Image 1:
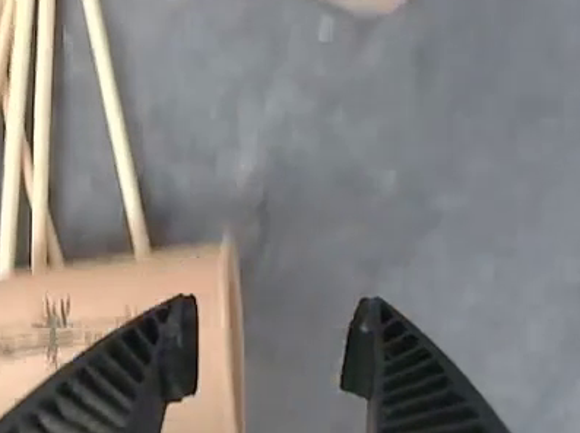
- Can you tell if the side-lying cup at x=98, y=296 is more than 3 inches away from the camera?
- yes
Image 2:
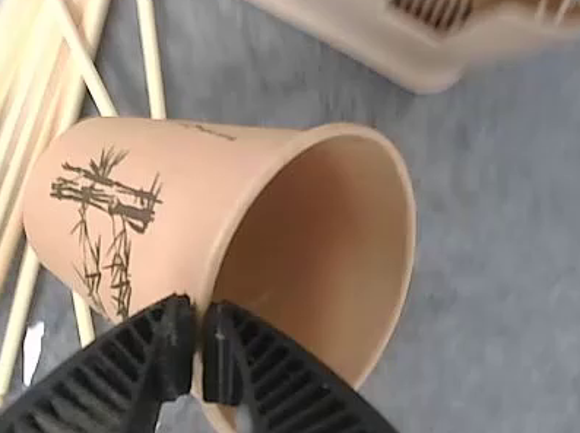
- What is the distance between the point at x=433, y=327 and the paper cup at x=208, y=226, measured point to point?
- 6.9 inches
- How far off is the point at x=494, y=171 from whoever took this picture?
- 11.2 inches
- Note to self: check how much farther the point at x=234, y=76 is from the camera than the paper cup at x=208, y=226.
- 5.1 inches
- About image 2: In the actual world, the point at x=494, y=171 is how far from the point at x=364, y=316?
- 4.7 inches
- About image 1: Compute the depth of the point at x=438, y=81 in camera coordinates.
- 10.6 inches
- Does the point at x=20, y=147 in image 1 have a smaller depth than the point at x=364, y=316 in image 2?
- no
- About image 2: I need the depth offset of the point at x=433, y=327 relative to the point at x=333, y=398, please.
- 7.3 inches
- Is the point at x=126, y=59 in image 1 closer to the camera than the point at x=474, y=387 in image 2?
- yes
